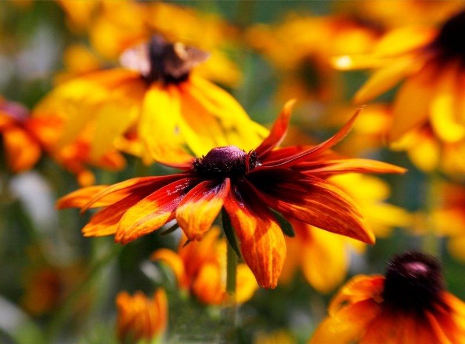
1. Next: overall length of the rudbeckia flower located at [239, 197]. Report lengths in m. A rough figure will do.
0.09 m.
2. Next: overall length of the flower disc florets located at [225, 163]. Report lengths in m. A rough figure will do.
0.02 m.
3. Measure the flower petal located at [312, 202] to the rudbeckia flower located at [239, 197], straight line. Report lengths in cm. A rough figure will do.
2 cm.
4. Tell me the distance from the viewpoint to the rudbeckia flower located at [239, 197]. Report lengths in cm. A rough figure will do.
33 cm.
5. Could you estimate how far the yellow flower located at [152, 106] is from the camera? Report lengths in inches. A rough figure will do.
17 in.
